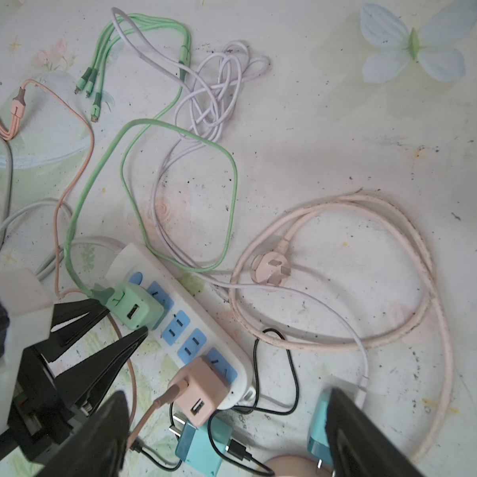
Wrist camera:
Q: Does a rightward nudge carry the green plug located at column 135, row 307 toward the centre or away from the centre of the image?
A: toward the centre
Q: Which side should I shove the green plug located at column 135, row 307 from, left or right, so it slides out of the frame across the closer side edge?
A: right
